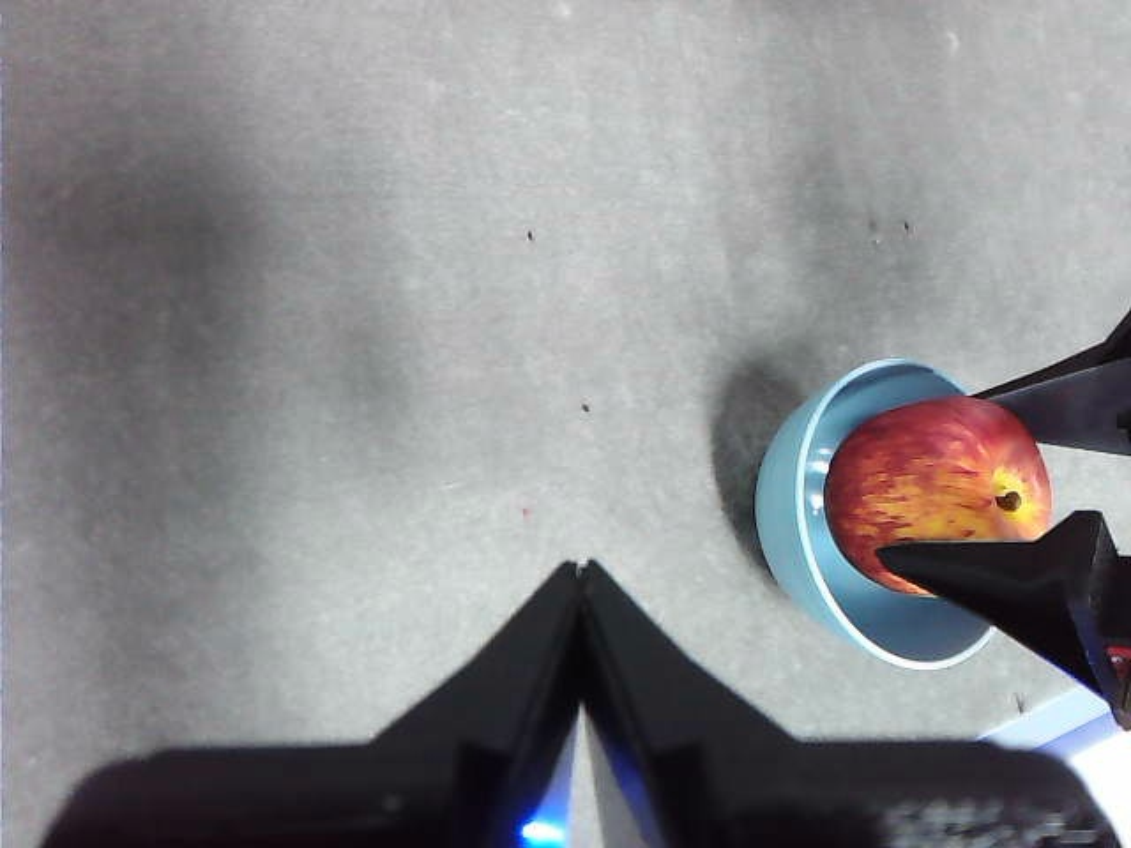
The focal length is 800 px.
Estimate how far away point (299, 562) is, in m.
0.268
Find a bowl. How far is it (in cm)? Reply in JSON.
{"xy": [912, 631], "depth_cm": 33.0}
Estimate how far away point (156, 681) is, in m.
0.245
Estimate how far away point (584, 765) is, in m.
0.295
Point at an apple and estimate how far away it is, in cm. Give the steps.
Position in the image: (941, 467)
Opposite edges: (835, 540), (1030, 437)
Apparent size = √((1030 − 835)² + (540 − 437)²) = 221 px
Real size ≈ 7.9 cm
Distance from the camera = focal length × real size / apparent size = 800 × 7.9 / 221 = 28.6 cm
